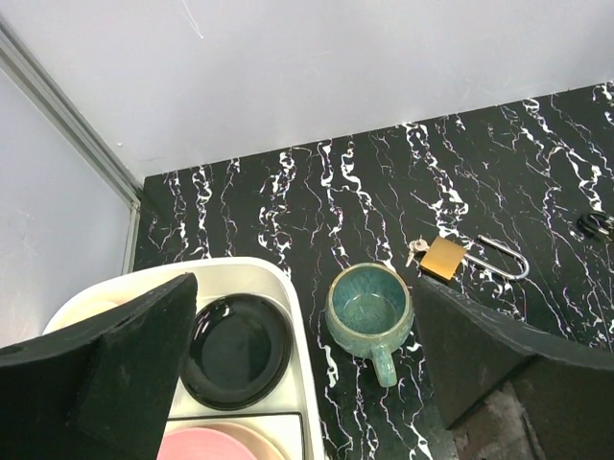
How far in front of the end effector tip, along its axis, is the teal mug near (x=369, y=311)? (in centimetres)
16.1 centimetres

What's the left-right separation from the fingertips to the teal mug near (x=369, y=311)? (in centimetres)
8.2 centimetres right

